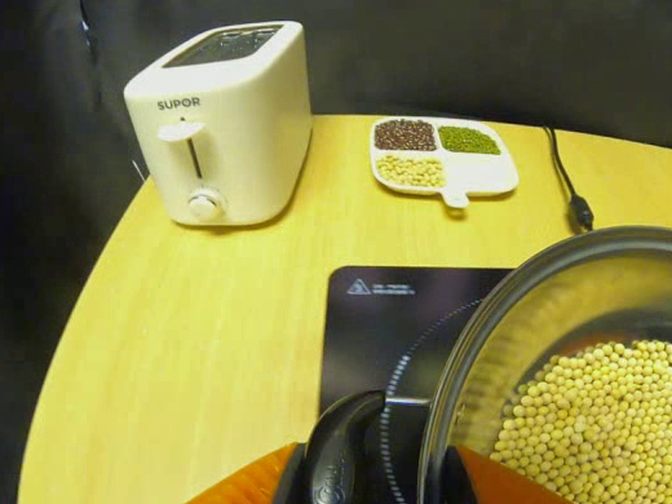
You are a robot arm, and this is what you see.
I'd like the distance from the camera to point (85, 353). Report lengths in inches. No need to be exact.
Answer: 11in.
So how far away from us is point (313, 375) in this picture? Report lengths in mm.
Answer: Point (313, 375) sits about 275mm away.
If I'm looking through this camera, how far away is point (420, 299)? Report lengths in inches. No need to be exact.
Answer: 10in, roughly.
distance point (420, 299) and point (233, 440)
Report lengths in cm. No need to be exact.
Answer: 16cm or so.
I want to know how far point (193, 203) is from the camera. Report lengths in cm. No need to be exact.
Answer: Approximately 35cm.
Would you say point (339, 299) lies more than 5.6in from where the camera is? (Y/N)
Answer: Y
